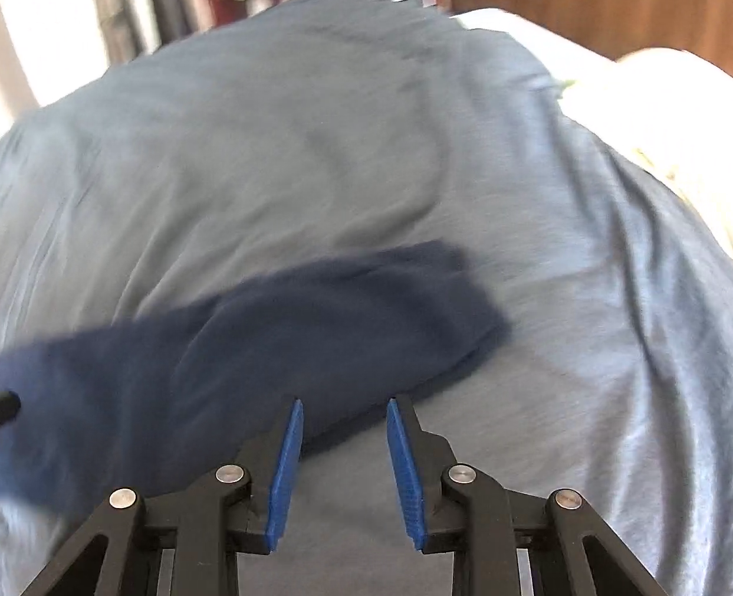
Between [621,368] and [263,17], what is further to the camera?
[263,17]

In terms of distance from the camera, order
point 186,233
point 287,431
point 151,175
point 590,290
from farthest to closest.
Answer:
point 151,175
point 186,233
point 590,290
point 287,431

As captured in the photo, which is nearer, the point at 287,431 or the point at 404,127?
the point at 287,431

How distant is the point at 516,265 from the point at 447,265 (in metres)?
0.06

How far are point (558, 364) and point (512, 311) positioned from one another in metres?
0.05

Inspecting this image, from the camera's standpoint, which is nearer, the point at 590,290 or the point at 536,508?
the point at 536,508

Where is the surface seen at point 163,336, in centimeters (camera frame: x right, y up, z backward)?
(-14.9, -2.8, -23.7)

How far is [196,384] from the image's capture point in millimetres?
219

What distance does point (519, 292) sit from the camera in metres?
0.25

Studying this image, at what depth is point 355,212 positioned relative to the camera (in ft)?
1.00

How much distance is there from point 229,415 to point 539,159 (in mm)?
383

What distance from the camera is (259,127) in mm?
422

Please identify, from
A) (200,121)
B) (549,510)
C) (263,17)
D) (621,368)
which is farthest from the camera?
(263,17)

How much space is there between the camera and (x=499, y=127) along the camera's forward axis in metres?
0.38

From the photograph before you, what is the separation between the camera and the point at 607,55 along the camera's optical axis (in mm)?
547

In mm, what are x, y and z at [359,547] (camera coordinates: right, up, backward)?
(-2, -134, -162)

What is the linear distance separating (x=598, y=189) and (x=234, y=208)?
35.3 centimetres

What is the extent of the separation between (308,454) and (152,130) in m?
0.53

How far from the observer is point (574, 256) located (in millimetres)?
271

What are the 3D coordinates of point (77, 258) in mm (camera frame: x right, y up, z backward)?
(-309, 45, -300)

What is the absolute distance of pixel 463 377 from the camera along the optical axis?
0.22 metres

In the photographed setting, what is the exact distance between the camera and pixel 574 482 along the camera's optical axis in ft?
0.55

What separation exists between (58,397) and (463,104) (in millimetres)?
534
